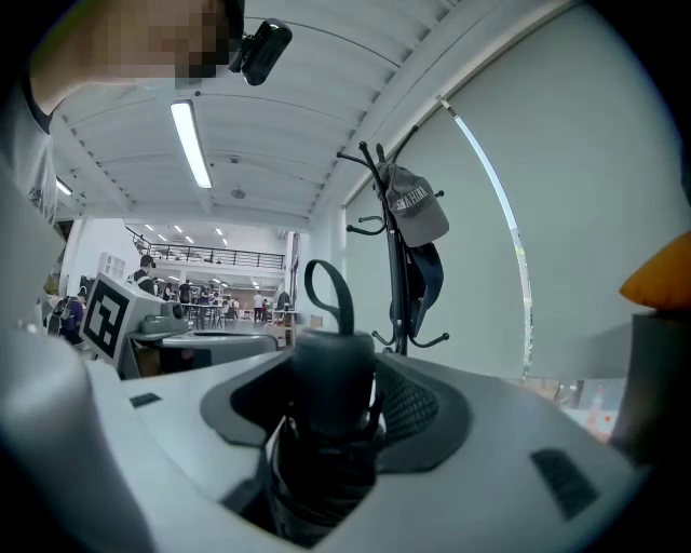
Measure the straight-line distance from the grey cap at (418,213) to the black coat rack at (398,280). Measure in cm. roughly 17 centimetres
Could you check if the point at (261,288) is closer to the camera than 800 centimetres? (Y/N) Y
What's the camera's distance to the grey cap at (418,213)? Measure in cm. roughly 35 centimetres
